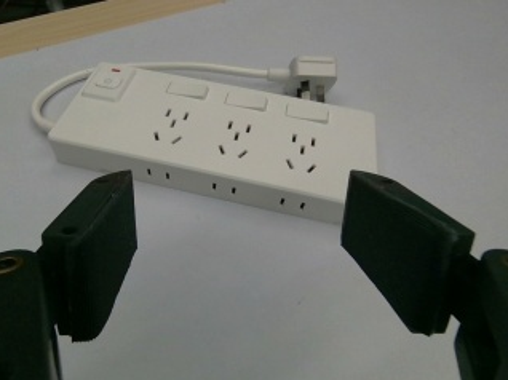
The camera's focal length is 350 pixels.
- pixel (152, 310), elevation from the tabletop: 0.0cm
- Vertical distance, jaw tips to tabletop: 10.1cm
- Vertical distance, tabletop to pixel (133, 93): 2.5cm
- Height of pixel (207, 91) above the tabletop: 2.5cm
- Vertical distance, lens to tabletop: 19.4cm
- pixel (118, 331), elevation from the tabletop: 0.0cm
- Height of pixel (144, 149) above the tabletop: 2.4cm
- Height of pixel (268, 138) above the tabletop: 2.5cm
